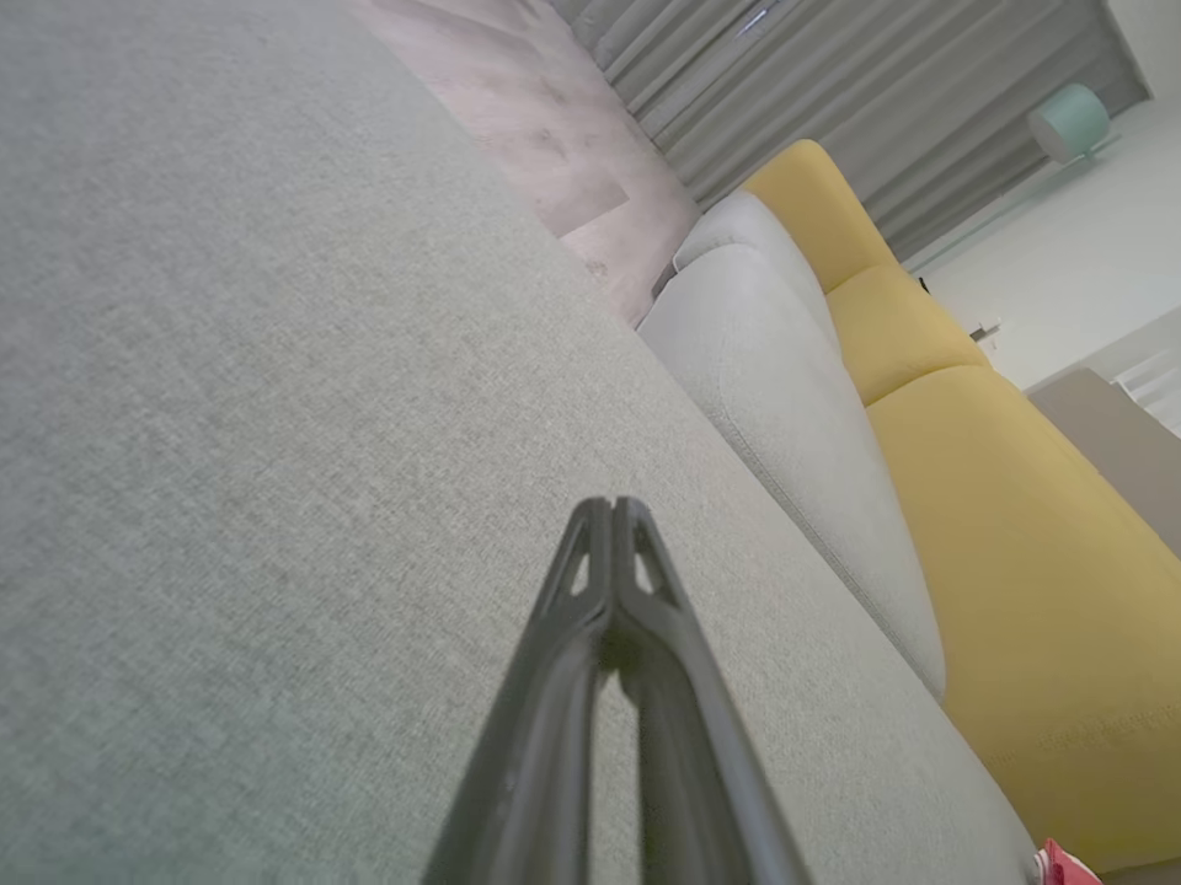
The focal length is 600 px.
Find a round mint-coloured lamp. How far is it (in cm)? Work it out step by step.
Pixel: (1070, 119)
Edge pixels: (1048, 97), (1094, 152)
Apparent size = √((1094 - 1048)² + (152 - 97)²) = 72 px
True size ≈ 30.6 cm
Distance = focal length · true size / apparent size = 600 · 30.6 / 72 = 255.0 cm
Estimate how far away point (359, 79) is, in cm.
30.7
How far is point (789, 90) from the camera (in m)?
3.086
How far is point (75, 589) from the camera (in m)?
0.113
